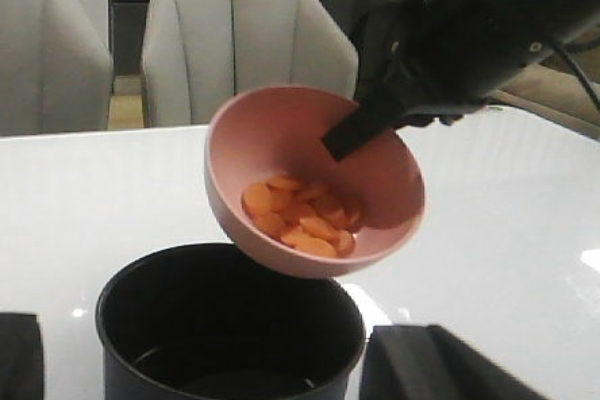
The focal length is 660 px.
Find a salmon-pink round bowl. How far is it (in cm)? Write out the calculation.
Location: (266, 131)
Opposite edges: (206, 181), (422, 181)
Size in the image = 422 - 206 = 216 px
Physical size ~ 12.9 cm
Depth = focal length * physical size / size in the image = 660 * 12.9 / 216 = 39.4 cm
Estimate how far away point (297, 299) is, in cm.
47.0
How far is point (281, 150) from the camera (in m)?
0.437
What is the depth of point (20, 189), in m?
0.752
